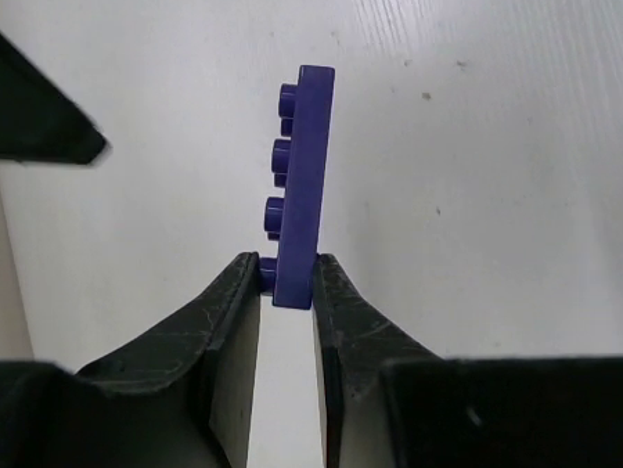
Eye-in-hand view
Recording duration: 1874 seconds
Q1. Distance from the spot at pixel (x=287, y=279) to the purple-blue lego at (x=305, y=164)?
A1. Around 3.0 centimeters, point to point.

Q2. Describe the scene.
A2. A dark gripper holds a purple-blue toy brick by one end, with its studs facing left. Behind it is a pale, whitish surface with a few small dark marks. A blurry dark shape pokes in from the upper left.

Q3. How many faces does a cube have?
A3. Six faces

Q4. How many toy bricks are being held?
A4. One toy brick is being held.

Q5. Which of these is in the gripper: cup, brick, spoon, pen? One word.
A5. Brick

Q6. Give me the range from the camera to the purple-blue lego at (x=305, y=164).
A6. Maybe 14.2 centimeters.

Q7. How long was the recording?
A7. The recording lasted 1874 seconds.

